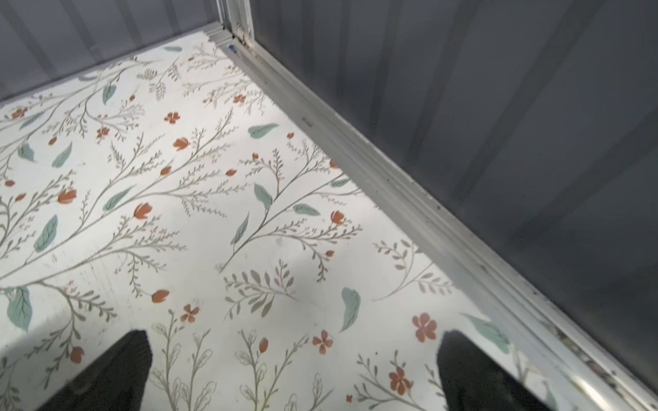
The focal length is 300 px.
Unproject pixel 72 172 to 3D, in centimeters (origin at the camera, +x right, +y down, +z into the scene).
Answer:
(-24.3, -2.9, 25.4)

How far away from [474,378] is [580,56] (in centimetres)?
16.9

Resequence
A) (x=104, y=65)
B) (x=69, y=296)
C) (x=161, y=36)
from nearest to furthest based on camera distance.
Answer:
1. (x=69, y=296)
2. (x=104, y=65)
3. (x=161, y=36)

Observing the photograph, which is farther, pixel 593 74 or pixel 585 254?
pixel 585 254

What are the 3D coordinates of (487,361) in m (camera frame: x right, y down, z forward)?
(0.040, 0.037, 0.086)

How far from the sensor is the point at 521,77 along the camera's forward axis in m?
0.193

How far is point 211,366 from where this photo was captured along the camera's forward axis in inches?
7.54

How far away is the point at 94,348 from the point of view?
0.189 m

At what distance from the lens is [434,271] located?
0.237 metres

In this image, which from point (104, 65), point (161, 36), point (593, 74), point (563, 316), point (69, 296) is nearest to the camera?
point (593, 74)

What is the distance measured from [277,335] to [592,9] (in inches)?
9.46

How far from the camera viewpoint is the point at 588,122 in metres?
0.181

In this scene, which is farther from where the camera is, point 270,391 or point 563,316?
point 563,316

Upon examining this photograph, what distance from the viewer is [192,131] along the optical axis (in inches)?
11.39

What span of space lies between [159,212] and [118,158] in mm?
81

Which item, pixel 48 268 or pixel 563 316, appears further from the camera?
pixel 563 316

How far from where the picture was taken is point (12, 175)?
246mm

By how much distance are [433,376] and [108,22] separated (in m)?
0.493

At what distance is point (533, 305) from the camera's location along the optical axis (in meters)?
0.248

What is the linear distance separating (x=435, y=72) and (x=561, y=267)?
0.162 m

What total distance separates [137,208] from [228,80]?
17.4 cm

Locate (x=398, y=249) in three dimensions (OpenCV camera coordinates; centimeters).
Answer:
(5.1, 3.1, 24.2)

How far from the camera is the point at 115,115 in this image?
293 mm
